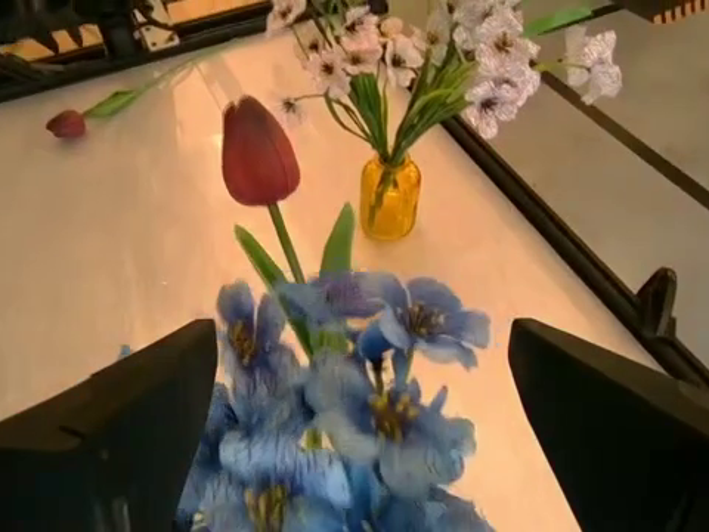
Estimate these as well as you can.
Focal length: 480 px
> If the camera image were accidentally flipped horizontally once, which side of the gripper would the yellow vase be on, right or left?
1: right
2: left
2
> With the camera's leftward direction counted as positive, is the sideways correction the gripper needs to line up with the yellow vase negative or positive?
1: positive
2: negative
2
